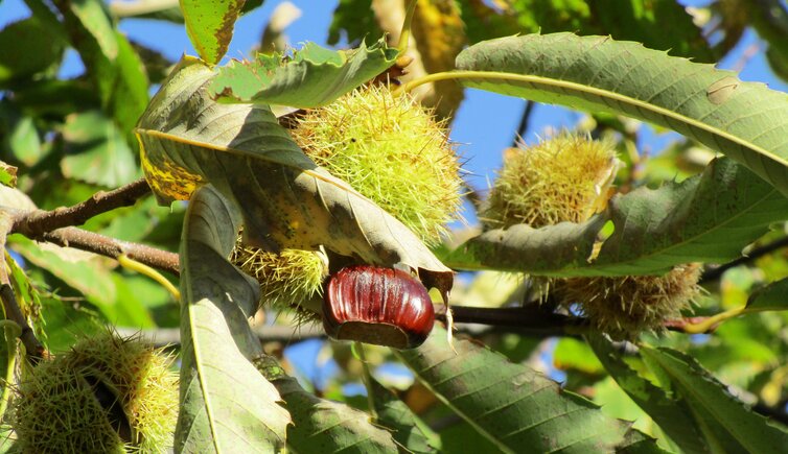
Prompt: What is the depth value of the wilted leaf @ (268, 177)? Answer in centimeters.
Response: 35.6

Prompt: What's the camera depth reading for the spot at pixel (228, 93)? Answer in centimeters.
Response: 32.6

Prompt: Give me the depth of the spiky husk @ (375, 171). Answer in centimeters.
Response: 38.9

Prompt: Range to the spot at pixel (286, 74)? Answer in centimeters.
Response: 33.0

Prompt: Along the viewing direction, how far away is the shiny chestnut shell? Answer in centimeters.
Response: 38.1

